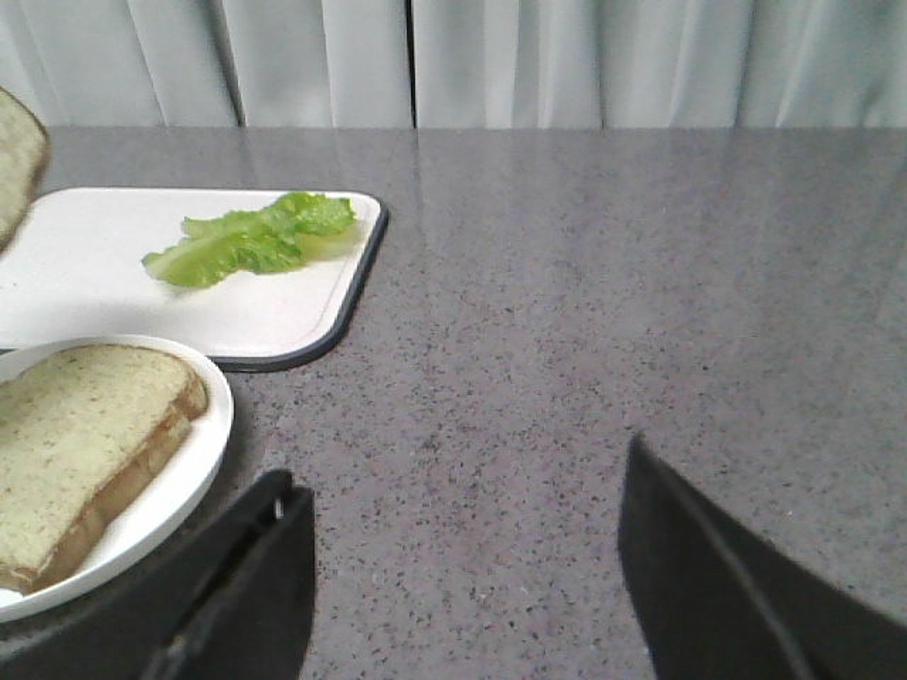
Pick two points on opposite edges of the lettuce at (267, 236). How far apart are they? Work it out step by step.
Actual span ≈ 15.0 cm
Edges: (146, 267), (355, 215)
Span in the image = √((355 − 146)² + (267 − 215)²) = 215 px
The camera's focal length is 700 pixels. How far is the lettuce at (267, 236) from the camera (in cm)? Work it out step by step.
Distance = focal length × actual span ÷ span in the image = 700 × 15.0 ÷ 215 = 48.8 cm
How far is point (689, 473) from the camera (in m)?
0.341
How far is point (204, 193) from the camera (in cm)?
61.8
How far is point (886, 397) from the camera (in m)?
0.383
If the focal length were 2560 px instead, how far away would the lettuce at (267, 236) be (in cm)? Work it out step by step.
Distance = focal length × actual span ÷ span in the image = 2560 × 15.0 ÷ 215 = 178.6 cm
